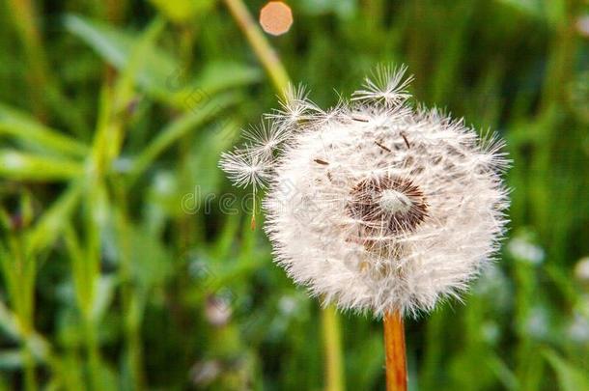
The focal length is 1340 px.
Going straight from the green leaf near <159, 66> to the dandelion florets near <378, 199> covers 0.179 m.
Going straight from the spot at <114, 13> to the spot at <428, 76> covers 0.104 m.
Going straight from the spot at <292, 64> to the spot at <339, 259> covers 0.209 m.
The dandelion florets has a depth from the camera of 0.231 m.
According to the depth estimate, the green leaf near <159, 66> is 0.397 m from the camera.
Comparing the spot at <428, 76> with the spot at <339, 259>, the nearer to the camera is the spot at <339, 259>.
